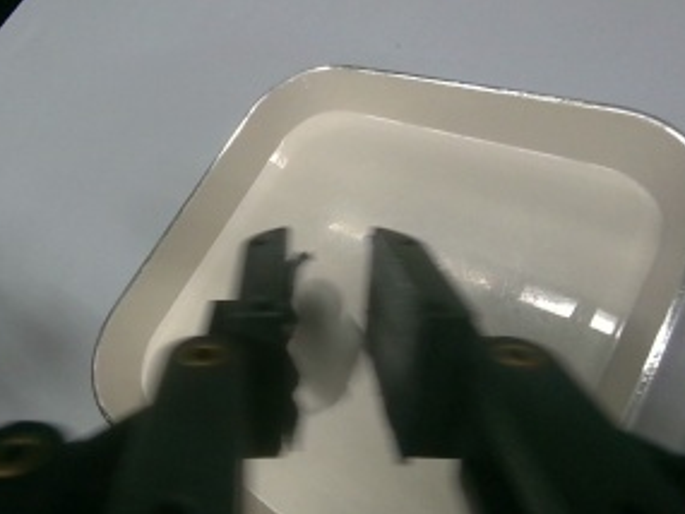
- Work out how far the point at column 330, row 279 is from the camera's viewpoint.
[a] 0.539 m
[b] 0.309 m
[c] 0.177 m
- c
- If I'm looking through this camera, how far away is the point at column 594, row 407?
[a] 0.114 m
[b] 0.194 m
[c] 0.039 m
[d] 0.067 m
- d
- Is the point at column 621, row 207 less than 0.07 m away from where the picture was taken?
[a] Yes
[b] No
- b
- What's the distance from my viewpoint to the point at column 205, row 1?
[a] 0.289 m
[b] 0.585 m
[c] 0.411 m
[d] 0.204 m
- a
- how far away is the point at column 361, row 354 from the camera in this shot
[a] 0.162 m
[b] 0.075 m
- a
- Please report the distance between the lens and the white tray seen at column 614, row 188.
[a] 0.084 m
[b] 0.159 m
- b
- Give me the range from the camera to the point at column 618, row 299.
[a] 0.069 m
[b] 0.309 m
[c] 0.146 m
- c
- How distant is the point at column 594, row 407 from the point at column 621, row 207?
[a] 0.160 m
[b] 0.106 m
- b
